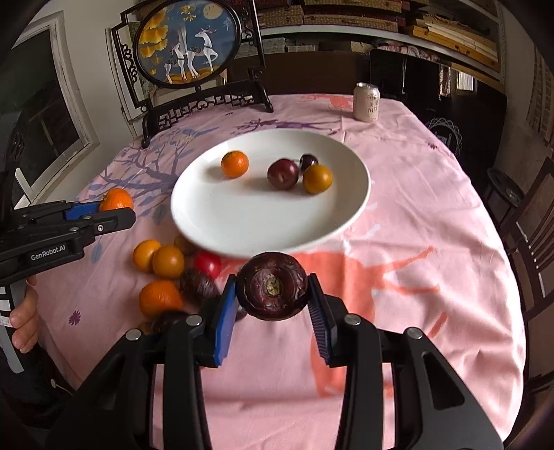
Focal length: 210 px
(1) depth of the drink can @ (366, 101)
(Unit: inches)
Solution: Approx. 15.3 in
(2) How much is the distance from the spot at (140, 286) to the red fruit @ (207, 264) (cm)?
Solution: Approx. 9.9 cm
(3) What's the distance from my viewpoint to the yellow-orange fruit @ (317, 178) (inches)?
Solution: Approx. 9.6 in
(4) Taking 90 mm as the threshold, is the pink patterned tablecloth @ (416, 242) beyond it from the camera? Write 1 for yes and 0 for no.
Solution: 1
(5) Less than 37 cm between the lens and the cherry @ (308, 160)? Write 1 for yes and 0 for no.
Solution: 1
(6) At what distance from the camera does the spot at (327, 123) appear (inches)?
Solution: Approx. 16.4 in
